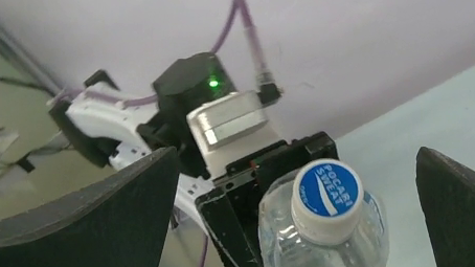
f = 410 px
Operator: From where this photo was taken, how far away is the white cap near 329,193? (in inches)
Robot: Somewhere near 7.0 in.
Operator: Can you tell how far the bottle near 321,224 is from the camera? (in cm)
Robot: Somewhere near 17.4 cm.
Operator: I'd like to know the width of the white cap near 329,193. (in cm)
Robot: 3.0 cm, roughly.
